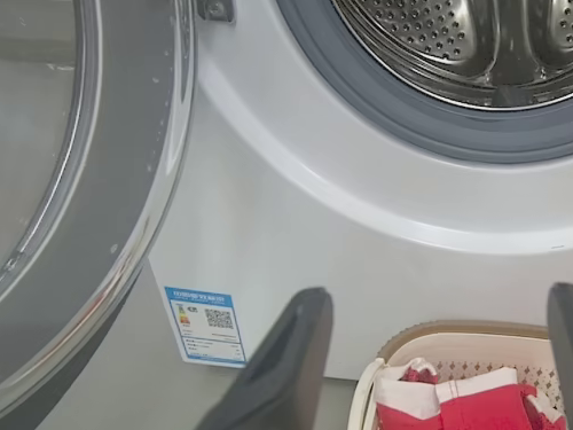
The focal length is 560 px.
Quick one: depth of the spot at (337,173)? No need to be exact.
0.51 m
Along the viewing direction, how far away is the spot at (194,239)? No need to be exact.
0.56 m
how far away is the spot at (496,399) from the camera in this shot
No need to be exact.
0.45 m
